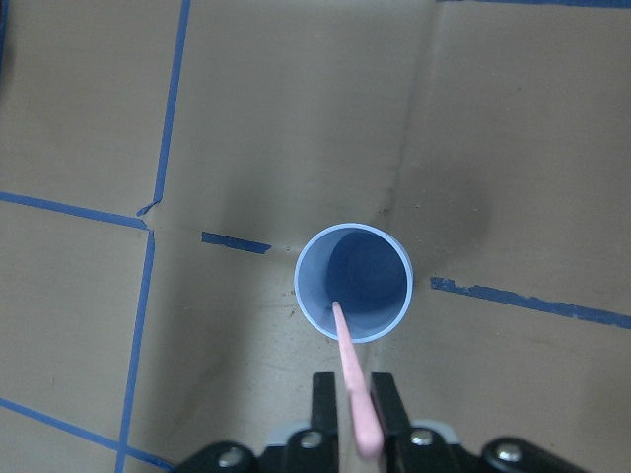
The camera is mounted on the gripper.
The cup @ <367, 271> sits 39.7 cm from the camera.
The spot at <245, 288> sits 43.4 cm from the camera.
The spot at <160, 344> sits 46.3 cm from the camera.
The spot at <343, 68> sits 40.2 cm from the camera.
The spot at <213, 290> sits 44.4 cm from the camera.
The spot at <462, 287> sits 37.7 cm from the camera.
